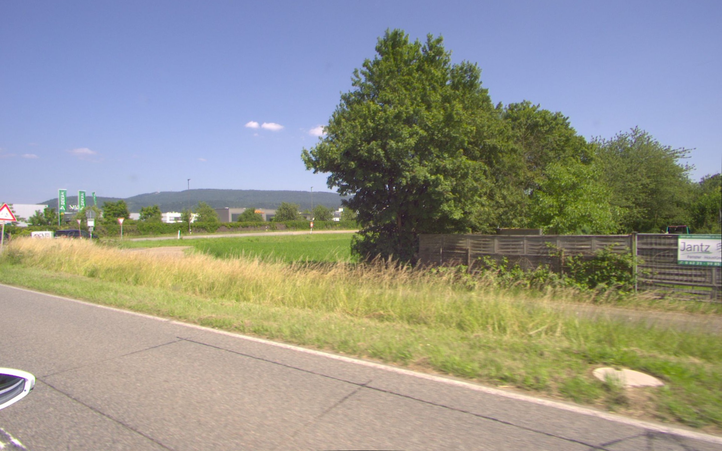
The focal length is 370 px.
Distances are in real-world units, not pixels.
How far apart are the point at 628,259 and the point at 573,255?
4.83ft

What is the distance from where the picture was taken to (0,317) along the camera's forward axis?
656cm

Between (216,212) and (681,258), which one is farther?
(216,212)

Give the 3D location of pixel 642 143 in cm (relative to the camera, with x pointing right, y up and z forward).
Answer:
(3148, 960, 4138)

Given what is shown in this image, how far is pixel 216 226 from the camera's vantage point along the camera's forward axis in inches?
2929

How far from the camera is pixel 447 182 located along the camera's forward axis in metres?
12.4

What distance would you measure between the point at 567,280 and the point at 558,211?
751 centimetres

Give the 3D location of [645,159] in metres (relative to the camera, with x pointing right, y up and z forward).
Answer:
(32.37, 8.03, 42.01)

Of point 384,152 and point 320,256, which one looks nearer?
point 384,152

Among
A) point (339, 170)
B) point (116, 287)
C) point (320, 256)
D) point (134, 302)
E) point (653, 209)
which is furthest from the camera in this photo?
point (653, 209)

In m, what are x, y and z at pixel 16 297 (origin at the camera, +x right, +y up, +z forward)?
(-7.96, -1.45, 8.52)

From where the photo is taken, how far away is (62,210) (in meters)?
75.3

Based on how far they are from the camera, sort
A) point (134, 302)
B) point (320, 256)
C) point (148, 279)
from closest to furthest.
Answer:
point (134, 302) < point (148, 279) < point (320, 256)

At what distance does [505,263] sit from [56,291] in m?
13.4

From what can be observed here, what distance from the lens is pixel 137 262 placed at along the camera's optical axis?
42.2 feet

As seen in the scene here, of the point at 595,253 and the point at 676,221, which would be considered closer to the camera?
the point at 595,253

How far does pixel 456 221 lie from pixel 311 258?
12.4m

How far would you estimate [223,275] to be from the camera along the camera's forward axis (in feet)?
33.2

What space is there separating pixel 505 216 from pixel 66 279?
18.5 metres

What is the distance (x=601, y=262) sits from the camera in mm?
11514

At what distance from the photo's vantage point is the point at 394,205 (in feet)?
44.6

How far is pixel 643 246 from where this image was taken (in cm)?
1108

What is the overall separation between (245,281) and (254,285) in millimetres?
547
